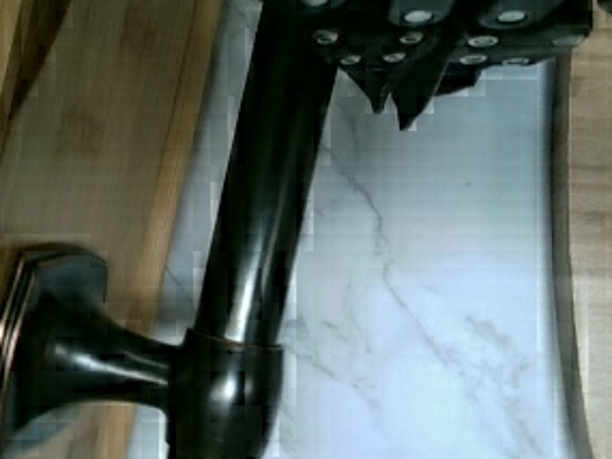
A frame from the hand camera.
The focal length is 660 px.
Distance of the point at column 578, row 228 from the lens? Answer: 21.5 centimeters
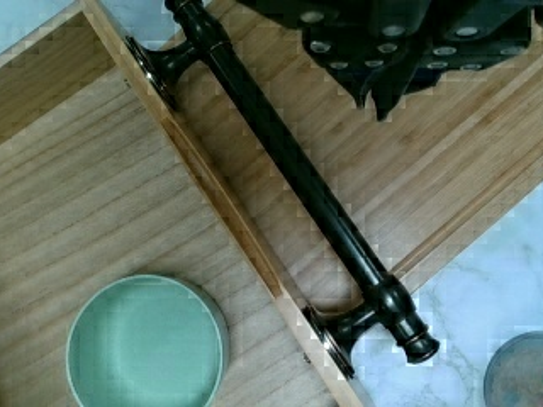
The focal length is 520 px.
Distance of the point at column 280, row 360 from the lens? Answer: 40.9 centimeters
